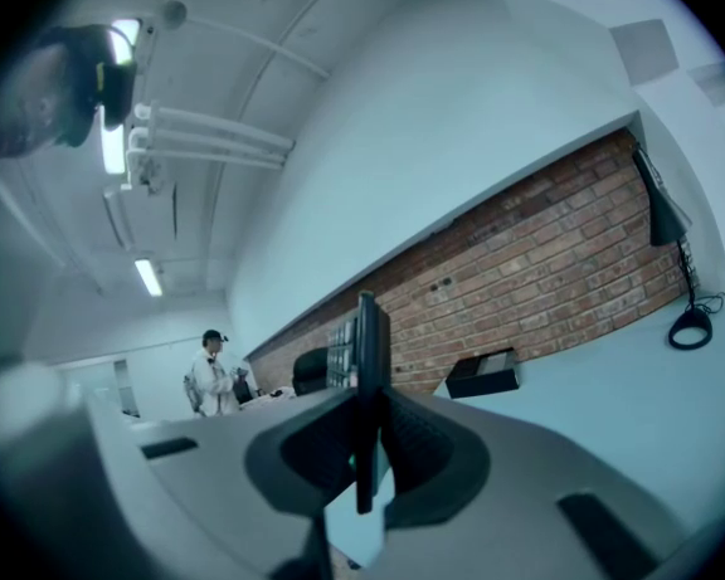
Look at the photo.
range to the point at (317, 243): 1179 mm
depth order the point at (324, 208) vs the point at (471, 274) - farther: the point at (324, 208)
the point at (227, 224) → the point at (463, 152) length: 2826 mm
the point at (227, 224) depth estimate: 2230 mm
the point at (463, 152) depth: 556 mm
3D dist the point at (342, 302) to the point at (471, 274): 827 mm
